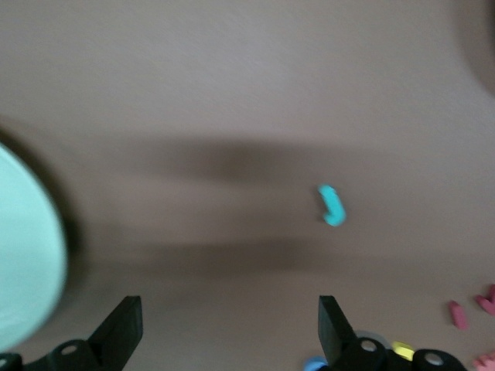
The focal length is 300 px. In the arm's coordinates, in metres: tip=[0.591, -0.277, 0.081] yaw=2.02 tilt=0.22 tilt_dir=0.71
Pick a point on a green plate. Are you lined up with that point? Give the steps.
Green plate: pixel (33, 251)
Spot straight below the gripper: (231, 233)
Gap right in the picture ≈ -0.150 m
Gap up in the picture ≈ -0.001 m
Picture right, in the arm's axes = (cos(yaw), sin(yaw)) = (cos(2.02), sin(2.02)) = (-0.434, 0.901)
Picture up, in the arm's axes = (-sin(yaw), cos(yaw)) = (-0.901, -0.434)
Move = gap right × picture right + gap up × picture up = -0.150 × (-0.434, 0.901) + (-0.001) × (-0.901, -0.434) = (0.066, -0.135) m
Target = tip + move = (0.591, -0.277) + (0.066, -0.135) = (0.657, -0.412) m
Distance to move = √(0.066² + (-0.135)²) = 0.150 m
Lined up (within 0.02 m)? 0.150 ≥ 0.02, so no
